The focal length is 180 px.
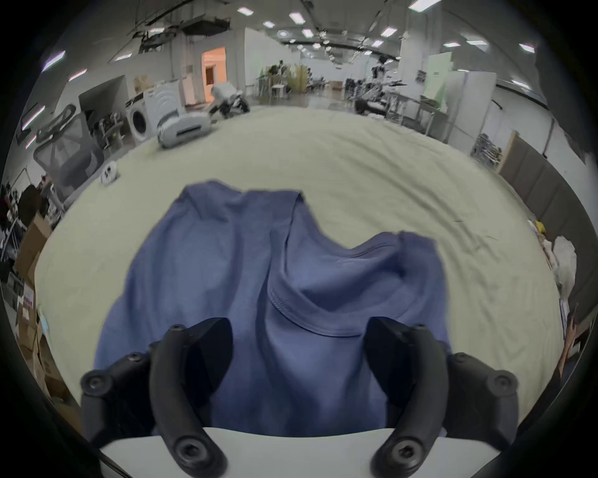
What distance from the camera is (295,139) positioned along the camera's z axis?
1.192 feet

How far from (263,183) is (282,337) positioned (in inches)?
7.67

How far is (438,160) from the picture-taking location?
0.405 meters

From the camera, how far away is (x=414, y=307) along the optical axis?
135mm

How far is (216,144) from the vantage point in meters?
0.352

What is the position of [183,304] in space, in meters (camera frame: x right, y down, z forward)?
(-0.109, 0.061, 0.136)

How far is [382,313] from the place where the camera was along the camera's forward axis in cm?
13.7

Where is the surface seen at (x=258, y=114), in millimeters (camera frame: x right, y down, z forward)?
(-160, -493, 575)

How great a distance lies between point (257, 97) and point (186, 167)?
20.003 ft

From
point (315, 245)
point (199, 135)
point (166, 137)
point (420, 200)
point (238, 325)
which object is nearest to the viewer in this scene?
point (238, 325)

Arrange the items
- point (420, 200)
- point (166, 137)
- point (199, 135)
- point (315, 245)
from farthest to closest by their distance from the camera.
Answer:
1. point (199, 135)
2. point (166, 137)
3. point (420, 200)
4. point (315, 245)

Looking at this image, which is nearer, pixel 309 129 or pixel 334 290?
pixel 334 290

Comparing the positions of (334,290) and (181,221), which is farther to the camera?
(181,221)

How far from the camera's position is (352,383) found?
10.1 cm

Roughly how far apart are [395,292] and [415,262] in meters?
0.043

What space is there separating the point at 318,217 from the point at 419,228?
13.3cm

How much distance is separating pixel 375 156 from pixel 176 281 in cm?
41.1

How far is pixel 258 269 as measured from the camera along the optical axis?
159 mm

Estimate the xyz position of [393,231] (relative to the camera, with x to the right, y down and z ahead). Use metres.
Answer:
(0.109, -0.009, 0.187)

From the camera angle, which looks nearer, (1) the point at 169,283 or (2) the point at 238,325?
(2) the point at 238,325

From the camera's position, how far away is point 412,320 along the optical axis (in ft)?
0.420

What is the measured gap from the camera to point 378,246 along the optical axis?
0.573ft

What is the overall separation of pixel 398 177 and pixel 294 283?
273 millimetres
